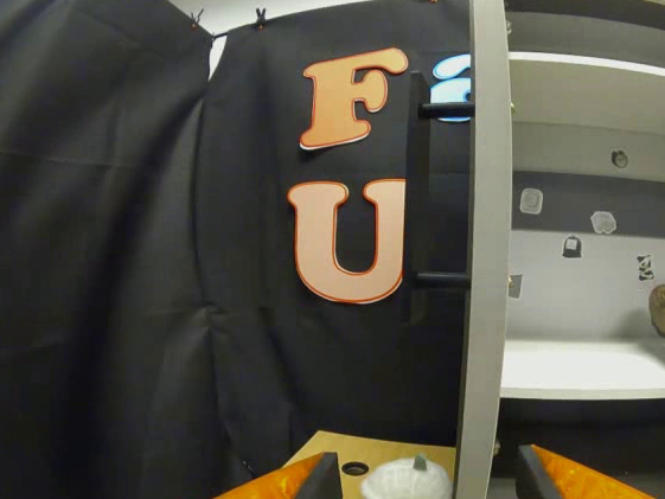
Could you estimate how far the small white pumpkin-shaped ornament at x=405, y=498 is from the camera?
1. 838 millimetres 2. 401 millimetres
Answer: 2
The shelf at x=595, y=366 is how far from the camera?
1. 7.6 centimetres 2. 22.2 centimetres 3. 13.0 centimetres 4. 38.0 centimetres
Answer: 4
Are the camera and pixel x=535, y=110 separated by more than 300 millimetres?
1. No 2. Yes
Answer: 2
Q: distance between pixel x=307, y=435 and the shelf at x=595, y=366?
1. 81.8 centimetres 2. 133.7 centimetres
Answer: 1
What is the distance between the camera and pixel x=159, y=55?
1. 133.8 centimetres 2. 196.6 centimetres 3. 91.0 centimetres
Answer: 3
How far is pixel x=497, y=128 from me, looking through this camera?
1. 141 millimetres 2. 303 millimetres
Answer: 1
